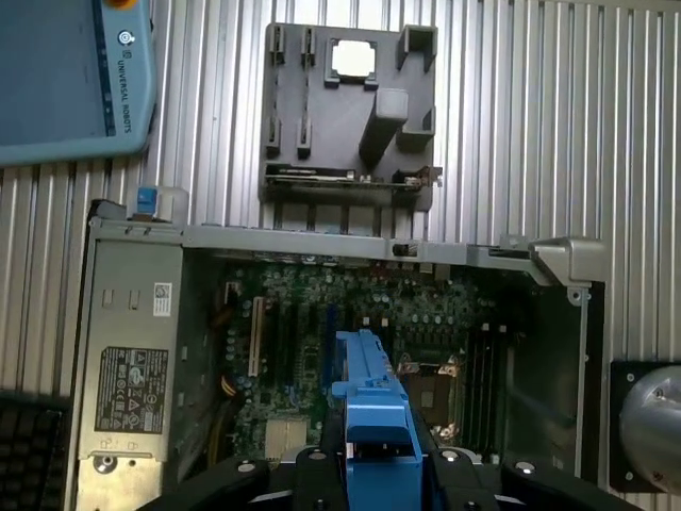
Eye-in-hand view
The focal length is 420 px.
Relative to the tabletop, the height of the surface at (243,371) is 0.8 inches.
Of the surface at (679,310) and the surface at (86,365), the surface at (86,365) is higher.
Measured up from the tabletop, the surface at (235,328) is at 0.9 inches.
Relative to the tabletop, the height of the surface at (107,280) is 6.5 inches.
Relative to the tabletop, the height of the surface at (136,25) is 1.6 inches.
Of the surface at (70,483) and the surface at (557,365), the surface at (557,365) is lower.
